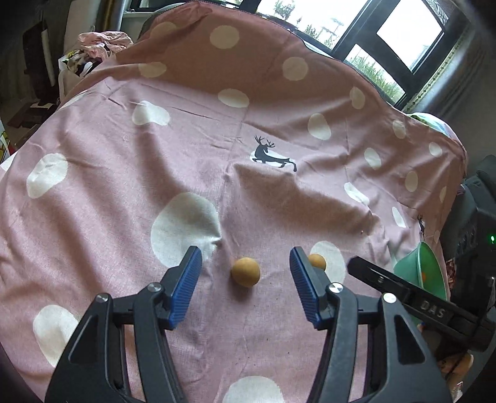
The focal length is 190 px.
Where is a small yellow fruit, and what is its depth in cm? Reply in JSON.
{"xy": [245, 272], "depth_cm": 16.0}
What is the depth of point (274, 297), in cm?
17.6
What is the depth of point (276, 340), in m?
0.149
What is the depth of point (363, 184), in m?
0.381
